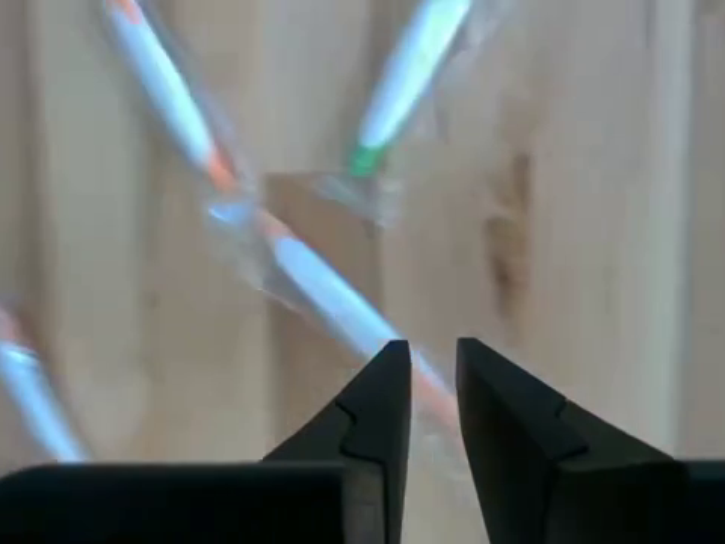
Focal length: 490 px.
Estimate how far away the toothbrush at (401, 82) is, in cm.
14.9
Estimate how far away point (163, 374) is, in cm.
17.9
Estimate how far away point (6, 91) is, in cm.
18.1
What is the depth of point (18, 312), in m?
0.188
